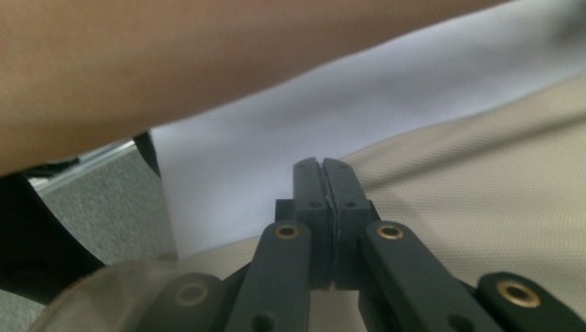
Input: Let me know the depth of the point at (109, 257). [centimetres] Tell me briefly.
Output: I'd say 89.8 centimeters.
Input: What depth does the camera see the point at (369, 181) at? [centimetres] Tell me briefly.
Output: Depth: 12.2 centimeters.
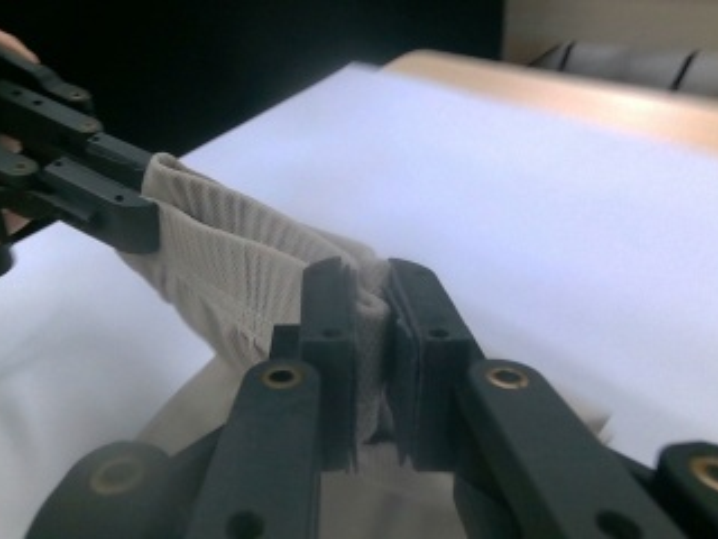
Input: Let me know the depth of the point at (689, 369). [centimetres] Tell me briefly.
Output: I'd say 23.9 centimeters.
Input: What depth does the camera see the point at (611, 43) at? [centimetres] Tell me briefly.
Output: Depth: 142.9 centimeters.
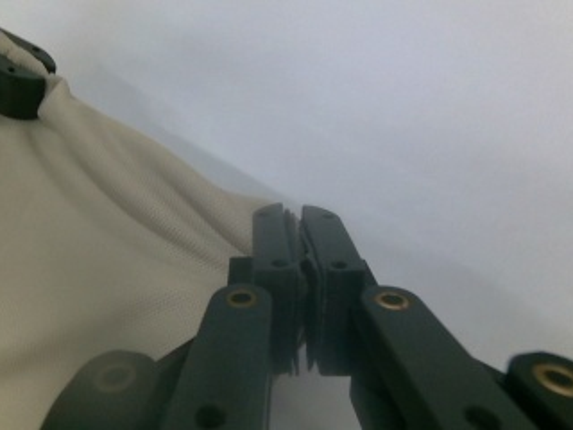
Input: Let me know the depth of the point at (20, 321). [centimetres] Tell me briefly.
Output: I'd say 14.7 centimeters.
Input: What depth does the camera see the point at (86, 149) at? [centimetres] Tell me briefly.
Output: Depth: 16.4 centimeters.
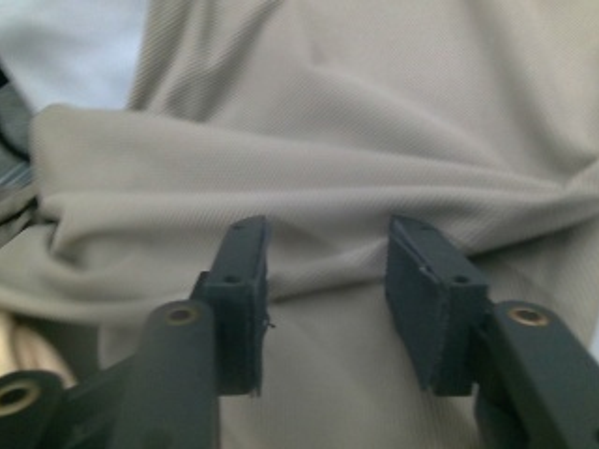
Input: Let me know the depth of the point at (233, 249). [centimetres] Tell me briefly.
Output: I'd say 8.4 centimeters.
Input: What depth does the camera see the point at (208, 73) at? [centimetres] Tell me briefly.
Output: Depth: 15.6 centimeters.
